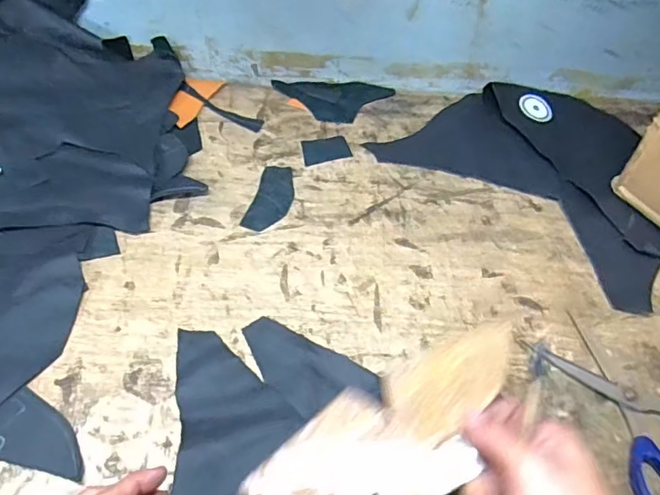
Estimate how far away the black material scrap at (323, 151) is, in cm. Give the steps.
Opposite edges: (303, 155), (348, 145)
Physical span ≈ 5.0 cm
Span in pixels = sqrt((348 - 303)^2 + (155 - 145)^2) = 46 px
Focal length ≈ 530 px
Distance from the camera = focal length * physical span / span in pixels = 530 * 5.0 / 46 = 57.6 cm
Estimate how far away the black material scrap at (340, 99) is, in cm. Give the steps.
Opposite edges: (275, 89), (395, 91)
Physical span ≈ 14.2 cm
Span in pixels = sqrt((395 - 275)^2 + (91 - 89)^2) = 120 px
Distance from the camera = focal length * physical span / span in pixels = 530 * 14.2 / 120 = 62.7 cm
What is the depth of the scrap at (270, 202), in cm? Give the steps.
Opposite edges: (287, 167), (258, 231)
Physical span ≈ 6.9 cm
Span in pixels = sqrt((287 - 258)^2 + (231 - 167)^2) = 70 px
Distance from the camera = focal length * physical span / span in pixels = 530 * 6.9 / 70 = 52.2 cm
